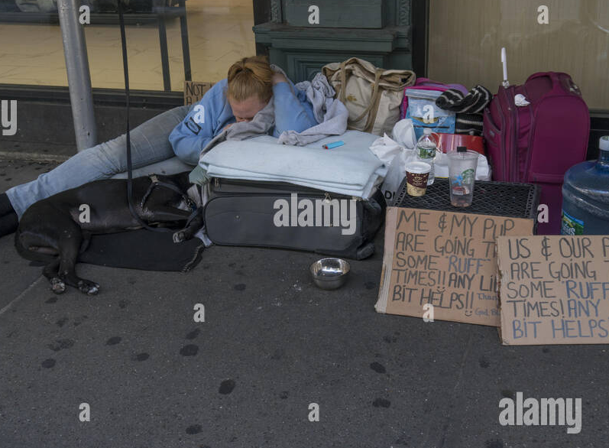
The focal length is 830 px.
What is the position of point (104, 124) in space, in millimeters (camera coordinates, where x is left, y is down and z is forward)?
(1357, -669, 5655)

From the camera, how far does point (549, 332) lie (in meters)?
3.30

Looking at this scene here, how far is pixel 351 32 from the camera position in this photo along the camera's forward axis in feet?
15.5

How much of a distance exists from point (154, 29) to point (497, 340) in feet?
11.2

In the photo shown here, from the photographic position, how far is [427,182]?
377 centimetres

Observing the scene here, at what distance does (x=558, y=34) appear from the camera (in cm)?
478

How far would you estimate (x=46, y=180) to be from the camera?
4.52 metres

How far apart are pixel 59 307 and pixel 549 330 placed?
214 centimetres

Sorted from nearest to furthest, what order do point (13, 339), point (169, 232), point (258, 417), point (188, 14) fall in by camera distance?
point (258, 417) → point (13, 339) → point (169, 232) → point (188, 14)

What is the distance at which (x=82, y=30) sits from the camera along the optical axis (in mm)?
4290

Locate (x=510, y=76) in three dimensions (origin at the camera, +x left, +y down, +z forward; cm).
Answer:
(-123, -88, 494)

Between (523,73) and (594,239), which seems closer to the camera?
(594,239)

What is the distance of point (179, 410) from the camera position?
9.87 feet

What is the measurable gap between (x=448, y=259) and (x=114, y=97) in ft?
10.0

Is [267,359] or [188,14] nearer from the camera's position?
[267,359]

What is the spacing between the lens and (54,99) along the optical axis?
5.83m

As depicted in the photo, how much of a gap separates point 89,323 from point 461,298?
1.62 metres

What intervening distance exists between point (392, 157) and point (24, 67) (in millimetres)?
3189

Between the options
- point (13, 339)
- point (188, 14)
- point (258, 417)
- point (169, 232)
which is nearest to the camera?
point (258, 417)

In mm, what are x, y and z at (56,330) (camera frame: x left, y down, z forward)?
(1070, 460, 3569)

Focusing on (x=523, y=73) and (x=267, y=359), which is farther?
(x=523, y=73)

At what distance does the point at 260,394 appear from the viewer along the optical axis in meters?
3.08

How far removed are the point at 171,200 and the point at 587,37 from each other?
99.4 inches
